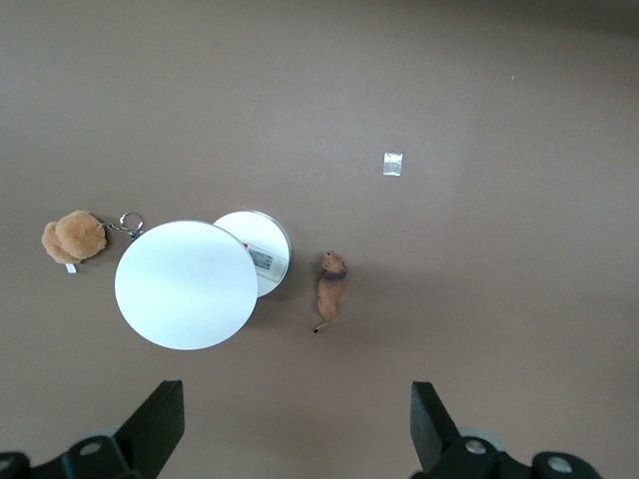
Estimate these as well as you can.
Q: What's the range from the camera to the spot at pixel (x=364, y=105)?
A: Close to 51.3cm.
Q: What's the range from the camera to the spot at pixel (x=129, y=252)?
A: Close to 31.4cm.
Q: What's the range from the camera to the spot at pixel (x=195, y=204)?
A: Close to 53.1cm.
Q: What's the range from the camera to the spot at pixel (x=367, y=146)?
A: Close to 52.1cm.
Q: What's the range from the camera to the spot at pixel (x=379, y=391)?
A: Close to 56.9cm.
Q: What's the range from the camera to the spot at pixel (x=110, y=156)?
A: Close to 52.2cm.
